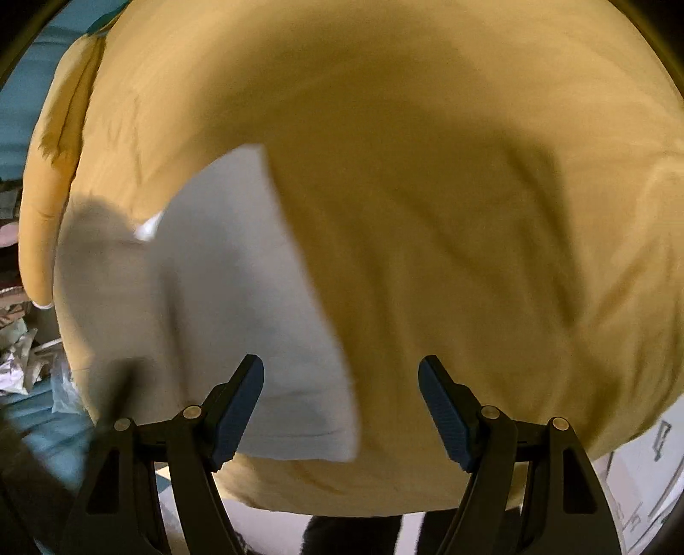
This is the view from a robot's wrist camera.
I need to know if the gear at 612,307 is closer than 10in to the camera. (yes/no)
I don't see a gear.

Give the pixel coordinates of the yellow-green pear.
There isn't a yellow-green pear in this view.

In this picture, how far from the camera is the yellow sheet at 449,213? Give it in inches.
6.1in

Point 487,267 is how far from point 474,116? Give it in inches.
4.2in

